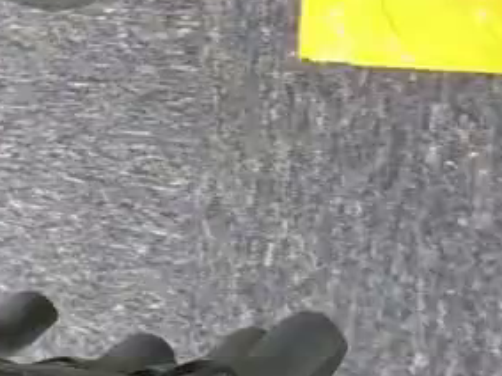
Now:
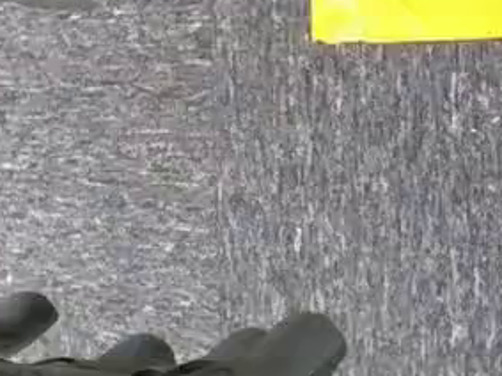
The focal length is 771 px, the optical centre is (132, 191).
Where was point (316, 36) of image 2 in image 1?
[303, 53]
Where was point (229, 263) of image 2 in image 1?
[201, 270]
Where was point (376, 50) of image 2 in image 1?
[361, 73]
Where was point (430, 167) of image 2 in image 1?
[404, 195]
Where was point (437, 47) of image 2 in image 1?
[421, 75]
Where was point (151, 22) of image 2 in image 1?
[140, 23]
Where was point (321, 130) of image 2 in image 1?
[301, 148]
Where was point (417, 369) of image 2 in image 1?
out of view
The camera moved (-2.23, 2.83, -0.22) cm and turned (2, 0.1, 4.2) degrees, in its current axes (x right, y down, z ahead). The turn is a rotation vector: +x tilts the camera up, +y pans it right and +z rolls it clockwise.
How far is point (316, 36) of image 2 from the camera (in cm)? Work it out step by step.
In image 1: (303, 53)
Lens distortion: small
With the camera's turn undone = (303, 53) rotated by (-2, -0.1, -4.2) degrees = (291, 69)
Parallax in y = 69 - 36 = 33 px
Pixels from centre = 69 - 191 = -122 px
Depth = (focal length * move down - pixels from centre * move ahead) / parallax = (771 * 2.83 - (-122) * (-0.22)) / 33 = (2181.93 - 26.84) / 33 = 2155.09 / 33 = 65.3 cm
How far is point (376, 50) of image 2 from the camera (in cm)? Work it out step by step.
In image 1: (361, 73)
Lens distortion: small
With the camera's turn undone = (361, 73) rotated by (-2, -0.1, -4.2) degrees = (350, 84)
Parallax in y = 84 - 50 = 34 px
Pixels from centre = 84 - 191 = -107 px
Depth = (focal length * move down - pixels from centre * move ahead) / parallax = (771 * 2.83 - (-107) * (-0.22)) / 34 = (2181.93 - 23.54) / 34 = 2158.39 / 34 = 63.5 cm
